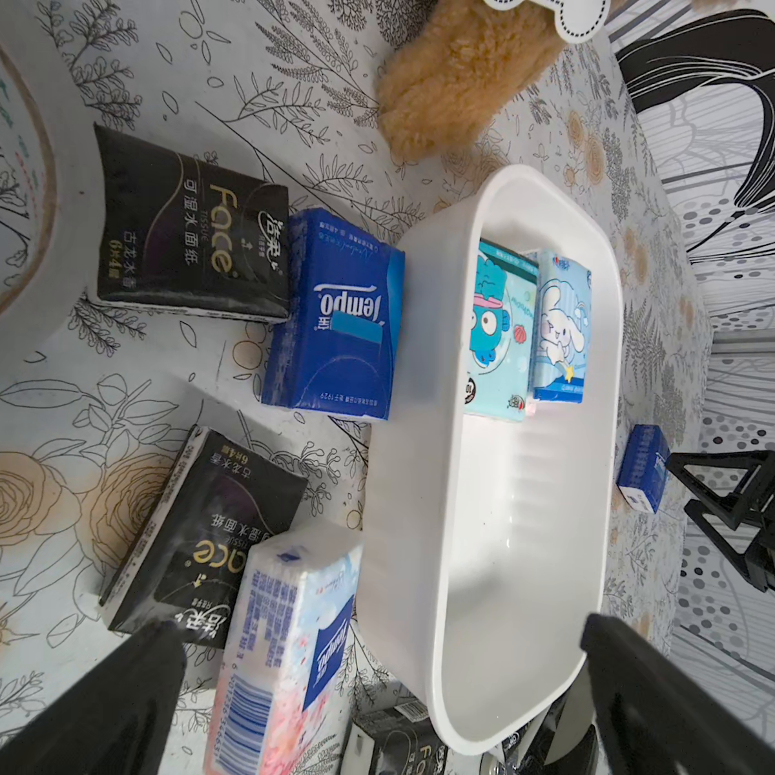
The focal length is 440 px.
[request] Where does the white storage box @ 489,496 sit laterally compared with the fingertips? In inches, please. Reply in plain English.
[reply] The left/right displacement of the white storage box @ 489,496 relative to the tool tip is 3 inches right.
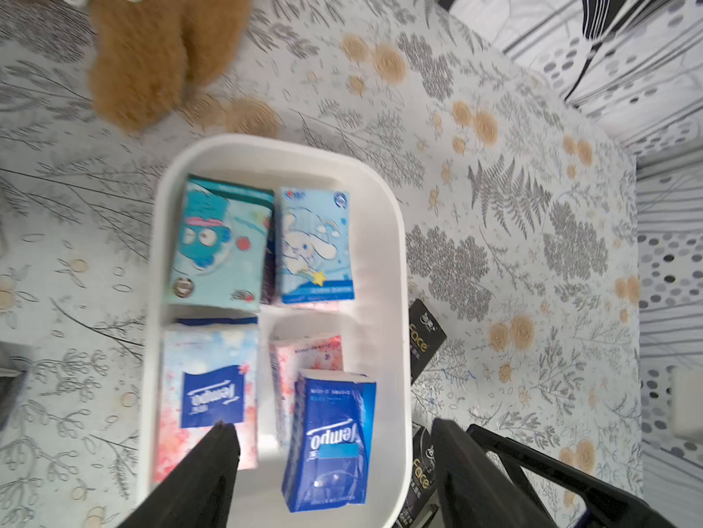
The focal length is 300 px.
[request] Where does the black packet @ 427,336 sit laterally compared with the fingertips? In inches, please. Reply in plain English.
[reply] The left/right displacement of the black packet @ 427,336 relative to the tool tip is 4 inches right.
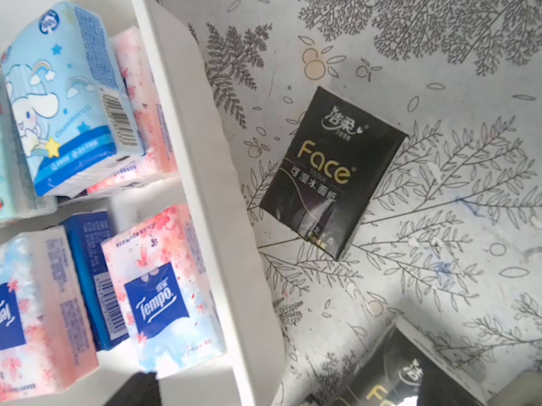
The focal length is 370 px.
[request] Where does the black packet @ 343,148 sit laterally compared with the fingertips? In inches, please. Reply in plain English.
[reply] The left/right displacement of the black packet @ 343,148 relative to the tool tip is 1 inch right.
